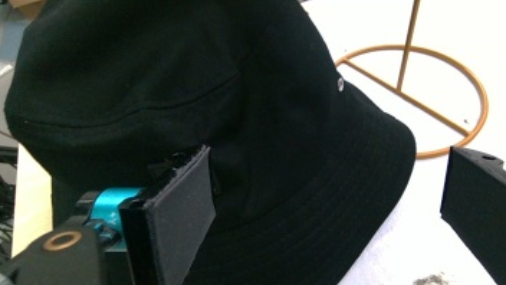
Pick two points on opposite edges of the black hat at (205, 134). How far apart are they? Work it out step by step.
Physical span ≈ 22.5 cm
Edge pixels: (46, 3), (356, 258)
Span in the image = √((356 − 46)² + (258 − 3)²) = 401 px
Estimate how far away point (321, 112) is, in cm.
17.9
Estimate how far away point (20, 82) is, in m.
0.14
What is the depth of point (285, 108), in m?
0.17
